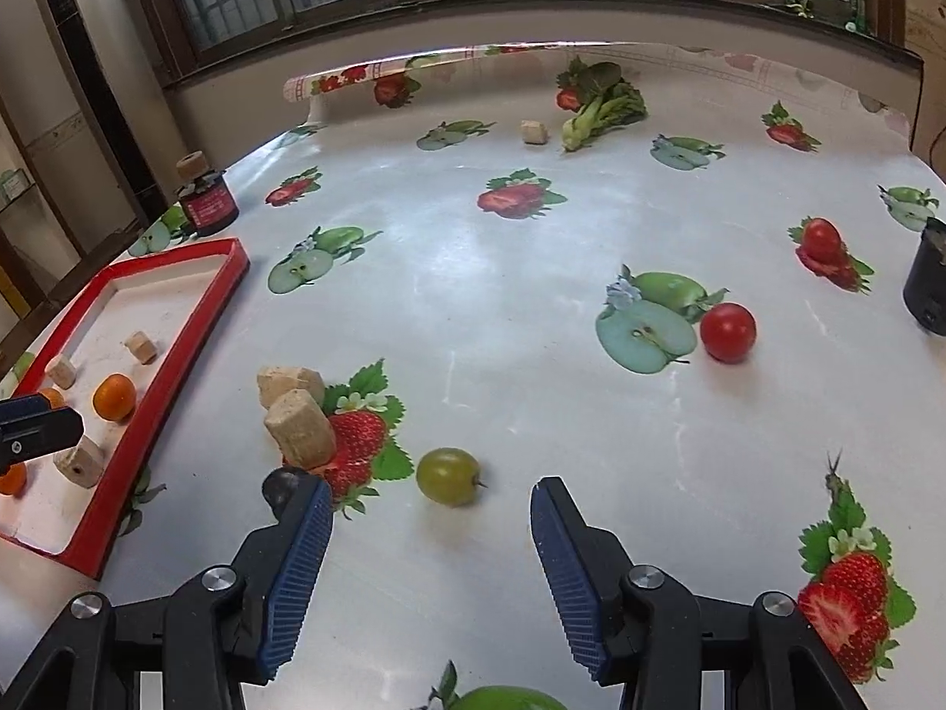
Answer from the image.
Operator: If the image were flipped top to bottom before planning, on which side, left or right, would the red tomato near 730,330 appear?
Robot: right
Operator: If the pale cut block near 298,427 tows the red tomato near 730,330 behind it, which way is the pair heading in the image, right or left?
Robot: left
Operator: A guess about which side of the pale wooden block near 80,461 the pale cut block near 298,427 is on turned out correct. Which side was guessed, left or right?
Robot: right
